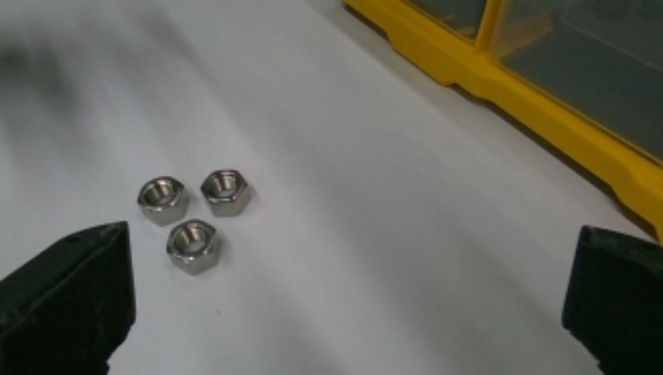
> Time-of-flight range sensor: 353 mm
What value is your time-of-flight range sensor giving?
It is reading 353 mm.
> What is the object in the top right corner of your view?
A yellow-framed case or bin
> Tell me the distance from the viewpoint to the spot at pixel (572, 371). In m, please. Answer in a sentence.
From the look of it, the spot at pixel (572, 371) is 0.169m from the camera.
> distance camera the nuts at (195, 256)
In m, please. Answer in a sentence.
From the viewpoint of this photo, the nuts at (195, 256) are 0.188m away.
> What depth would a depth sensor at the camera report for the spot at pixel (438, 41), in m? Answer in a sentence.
The range from the camera to the spot at pixel (438, 41) is 0.272m.
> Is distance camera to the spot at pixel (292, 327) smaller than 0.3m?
yes
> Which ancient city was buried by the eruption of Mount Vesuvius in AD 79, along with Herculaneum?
Pompeii
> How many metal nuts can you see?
There are three metal nuts.
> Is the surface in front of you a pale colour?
Yes, it is.
